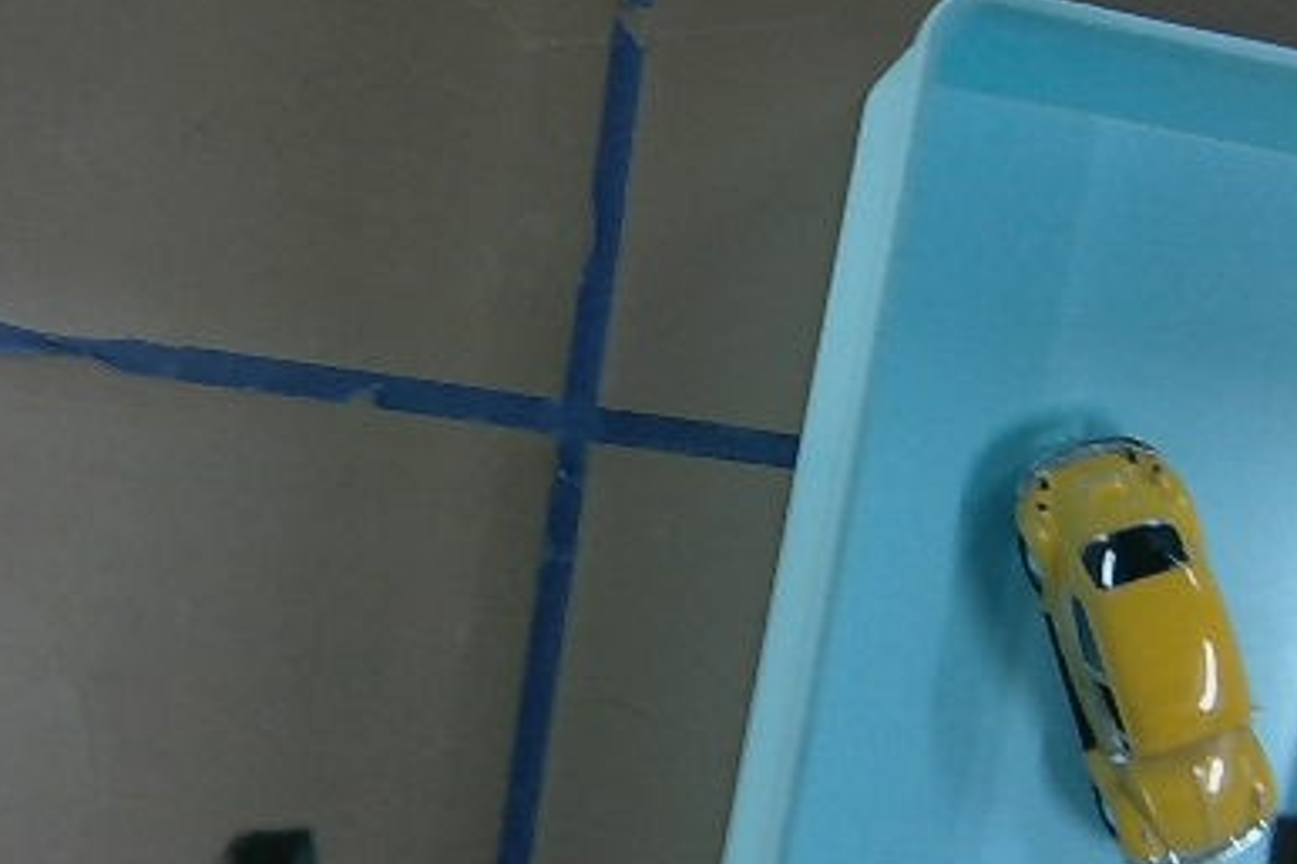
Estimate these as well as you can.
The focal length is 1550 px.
[request] How broad is the yellow beetle car?
[reply] 4.8 cm
[request] How long is it, the yellow beetle car?
[reply] 11.9 cm
